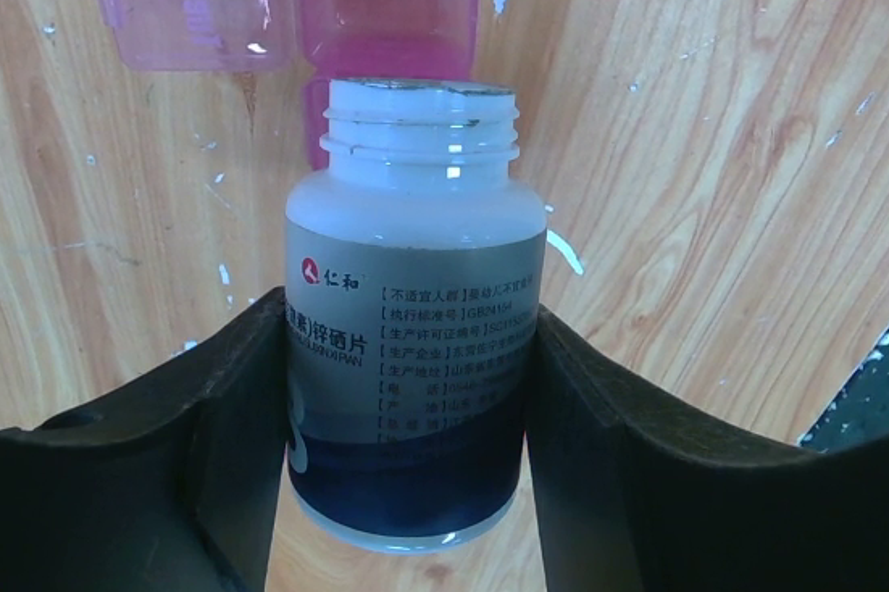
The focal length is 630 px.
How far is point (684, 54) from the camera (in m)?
0.15
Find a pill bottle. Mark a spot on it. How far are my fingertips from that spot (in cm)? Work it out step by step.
Where the fingertips would meet: pixel (410, 305), depth ~ 14.9 cm
Pill bottle: pixel (415, 237), depth ~ 10.1 cm
Forward = object depth - fingertip depth = 10.1 - 14.9 = -4.8 cm
Right of the fingertips ~ 0.1 cm
Down from the fingertips ~ -1.7 cm
Straight-line distance = sqrt(forward**2 + right**2 + down**2) = sqrt((-4.8)**2 + 0.1**2 + (-1.7)**2) = 5.1 cm
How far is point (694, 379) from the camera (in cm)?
21.5
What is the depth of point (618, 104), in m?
0.16
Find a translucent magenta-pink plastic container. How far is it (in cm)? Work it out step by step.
Pixel: (373, 2)
Opposite edges: (122, 59), (475, 39)
Apparent size = sqrt((475 - 122)**2 + (59 - 39)**2) = 354 px
True size ~ 8.2 cm
Depth = focal length * true size / apparent size = 630 * 8.2 / 354 = 14.6 cm
